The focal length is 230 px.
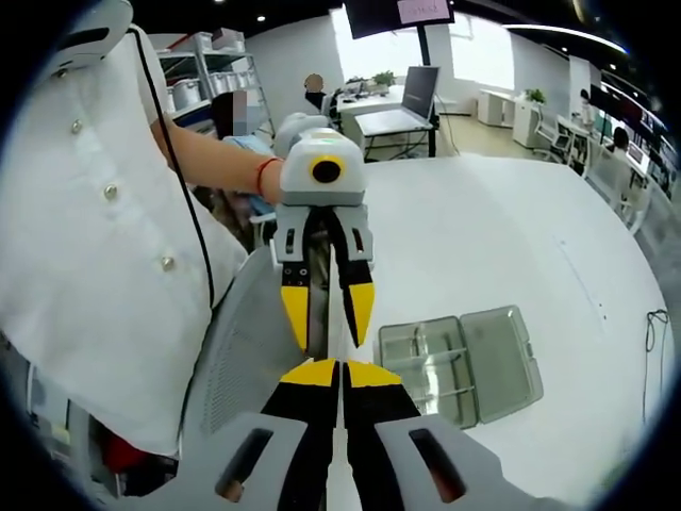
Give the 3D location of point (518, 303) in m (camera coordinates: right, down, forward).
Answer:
(0.320, 0.078, 0.308)

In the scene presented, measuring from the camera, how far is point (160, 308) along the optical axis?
14.5 cm

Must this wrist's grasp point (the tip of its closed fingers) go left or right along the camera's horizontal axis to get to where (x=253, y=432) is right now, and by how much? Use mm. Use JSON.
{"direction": "left", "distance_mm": 30}

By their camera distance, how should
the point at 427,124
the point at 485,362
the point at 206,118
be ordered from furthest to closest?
the point at 206,118
the point at 427,124
the point at 485,362

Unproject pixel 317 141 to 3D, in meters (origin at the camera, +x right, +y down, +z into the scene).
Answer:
(-0.019, -0.093, 0.158)

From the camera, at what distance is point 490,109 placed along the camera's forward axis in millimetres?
2857

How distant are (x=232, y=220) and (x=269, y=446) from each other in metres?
1.09

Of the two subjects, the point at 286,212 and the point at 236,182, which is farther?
the point at 236,182

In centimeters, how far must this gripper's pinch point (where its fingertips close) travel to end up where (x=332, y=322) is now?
24.7

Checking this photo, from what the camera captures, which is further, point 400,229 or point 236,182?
point 400,229

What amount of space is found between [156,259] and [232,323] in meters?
0.13

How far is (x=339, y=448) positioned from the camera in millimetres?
226

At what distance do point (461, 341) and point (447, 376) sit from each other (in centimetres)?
5.6

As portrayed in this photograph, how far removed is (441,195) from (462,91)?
4755mm

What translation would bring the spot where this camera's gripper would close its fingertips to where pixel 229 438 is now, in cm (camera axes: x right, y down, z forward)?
(-3.6, -1.1, -8.2)

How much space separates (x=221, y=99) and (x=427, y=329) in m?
1.26

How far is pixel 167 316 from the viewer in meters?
0.15

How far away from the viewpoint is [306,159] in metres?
0.16

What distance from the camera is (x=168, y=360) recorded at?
144 mm

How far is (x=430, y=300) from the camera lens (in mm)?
359

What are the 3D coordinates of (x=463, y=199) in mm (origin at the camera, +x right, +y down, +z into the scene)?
(328, -164, 527)

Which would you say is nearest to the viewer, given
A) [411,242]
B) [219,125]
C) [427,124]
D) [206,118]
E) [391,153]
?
[411,242]

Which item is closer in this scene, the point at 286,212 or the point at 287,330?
the point at 286,212

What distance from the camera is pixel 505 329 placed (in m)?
0.27

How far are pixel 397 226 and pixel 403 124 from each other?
50.6 cm

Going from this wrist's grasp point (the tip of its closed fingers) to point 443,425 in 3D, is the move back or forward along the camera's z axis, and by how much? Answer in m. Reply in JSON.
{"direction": "back", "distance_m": 0.075}

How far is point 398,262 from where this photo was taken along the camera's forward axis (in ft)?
1.40
